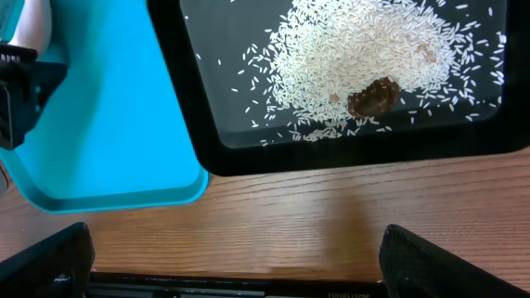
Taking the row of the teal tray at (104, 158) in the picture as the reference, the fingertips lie below it.
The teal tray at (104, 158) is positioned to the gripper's left.
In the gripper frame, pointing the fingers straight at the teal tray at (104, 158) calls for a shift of 166 mm left and 118 mm down.
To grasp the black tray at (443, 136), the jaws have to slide right.
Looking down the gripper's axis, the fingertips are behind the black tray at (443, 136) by 160 mm.
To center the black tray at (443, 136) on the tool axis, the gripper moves 177 mm right and 41 mm down.
